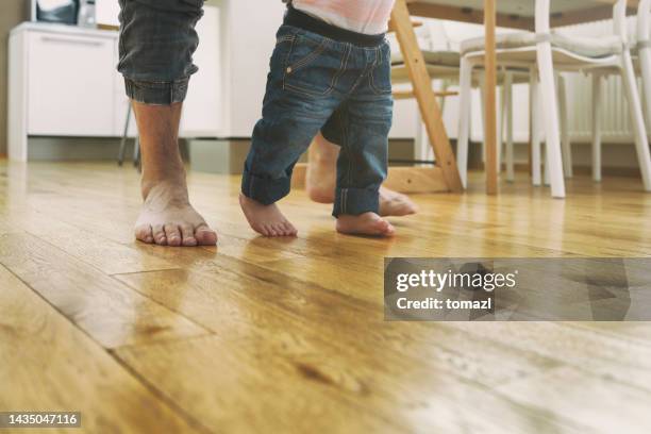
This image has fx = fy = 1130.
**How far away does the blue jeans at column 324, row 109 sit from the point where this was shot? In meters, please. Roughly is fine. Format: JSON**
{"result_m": 2.0}

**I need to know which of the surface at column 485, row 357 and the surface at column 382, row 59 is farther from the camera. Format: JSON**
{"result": "surface at column 382, row 59"}

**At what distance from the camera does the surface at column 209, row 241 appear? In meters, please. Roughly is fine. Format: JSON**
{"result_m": 1.9}

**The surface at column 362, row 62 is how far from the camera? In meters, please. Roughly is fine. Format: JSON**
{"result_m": 2.0}

